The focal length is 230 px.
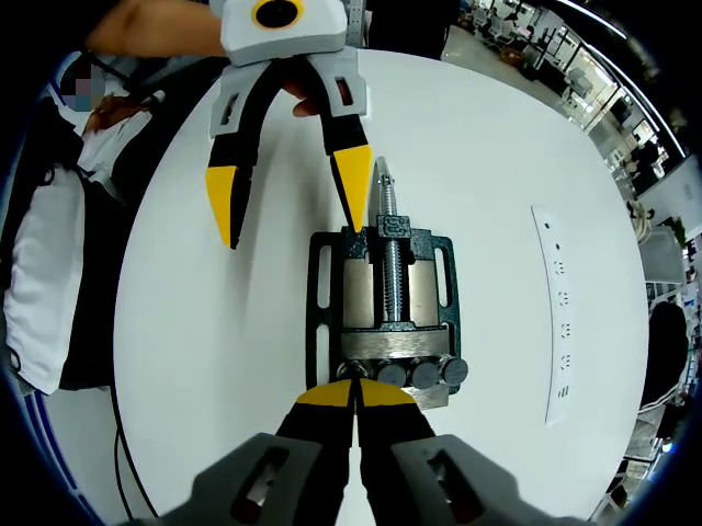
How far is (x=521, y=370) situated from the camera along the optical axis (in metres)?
0.188

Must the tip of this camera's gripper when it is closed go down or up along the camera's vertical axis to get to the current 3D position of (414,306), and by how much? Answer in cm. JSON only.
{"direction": "up", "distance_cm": 3.3}

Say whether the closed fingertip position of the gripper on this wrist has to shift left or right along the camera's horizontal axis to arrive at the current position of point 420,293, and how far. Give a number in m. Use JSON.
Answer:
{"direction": "right", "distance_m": 0.049}

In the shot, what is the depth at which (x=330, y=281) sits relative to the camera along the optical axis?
0.676 feet

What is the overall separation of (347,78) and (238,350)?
0.232 metres

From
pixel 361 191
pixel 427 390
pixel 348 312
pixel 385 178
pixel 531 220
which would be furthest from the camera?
pixel 531 220

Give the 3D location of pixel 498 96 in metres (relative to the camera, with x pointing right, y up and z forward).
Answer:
(0.325, 0.393, 0.335)

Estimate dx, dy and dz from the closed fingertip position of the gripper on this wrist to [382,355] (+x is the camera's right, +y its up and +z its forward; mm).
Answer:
(14, 3, 24)

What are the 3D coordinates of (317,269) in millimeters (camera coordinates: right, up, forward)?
(-34, 1, 207)

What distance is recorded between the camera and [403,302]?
0.175 meters

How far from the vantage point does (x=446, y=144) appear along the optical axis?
26.5cm

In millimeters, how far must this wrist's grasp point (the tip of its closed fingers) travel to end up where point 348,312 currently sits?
58

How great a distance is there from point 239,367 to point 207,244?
13.1cm

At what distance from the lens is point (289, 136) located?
0.256m

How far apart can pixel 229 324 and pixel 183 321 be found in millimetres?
60

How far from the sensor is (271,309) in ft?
0.648

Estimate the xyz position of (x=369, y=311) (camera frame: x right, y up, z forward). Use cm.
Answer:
(1.1, -3.2, 17.5)

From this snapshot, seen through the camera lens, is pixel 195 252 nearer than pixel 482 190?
Yes

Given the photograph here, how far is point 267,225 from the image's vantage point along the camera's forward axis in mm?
220

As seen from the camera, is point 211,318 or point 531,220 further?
point 531,220

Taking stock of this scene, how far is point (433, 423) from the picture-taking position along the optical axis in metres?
0.174

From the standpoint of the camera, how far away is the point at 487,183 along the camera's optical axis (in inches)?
9.85

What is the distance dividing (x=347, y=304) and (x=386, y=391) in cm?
9.3

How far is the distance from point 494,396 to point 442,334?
11.8 centimetres

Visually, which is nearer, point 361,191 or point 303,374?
point 361,191

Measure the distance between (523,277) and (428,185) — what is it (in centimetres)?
15.6

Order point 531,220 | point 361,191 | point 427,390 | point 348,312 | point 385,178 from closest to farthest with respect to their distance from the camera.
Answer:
1. point 361,191
2. point 427,390
3. point 348,312
4. point 385,178
5. point 531,220
